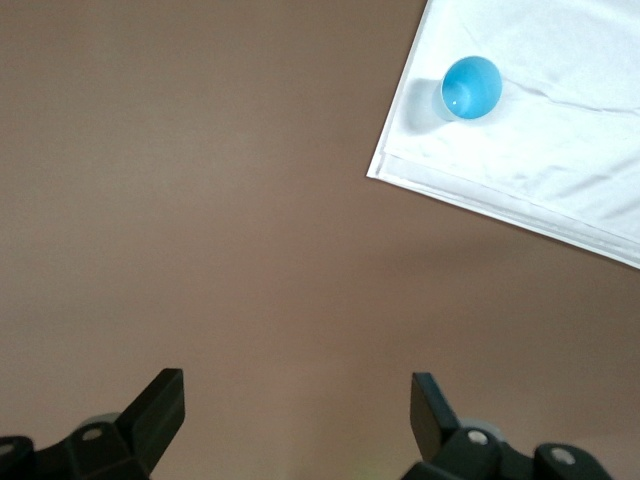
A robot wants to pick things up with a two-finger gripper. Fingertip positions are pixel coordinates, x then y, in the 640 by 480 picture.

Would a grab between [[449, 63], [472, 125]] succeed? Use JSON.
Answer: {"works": true}

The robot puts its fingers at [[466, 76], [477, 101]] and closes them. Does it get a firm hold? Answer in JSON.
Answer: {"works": false, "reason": "too_narrow"}

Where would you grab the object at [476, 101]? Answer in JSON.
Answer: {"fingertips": [[460, 55], [483, 121]]}

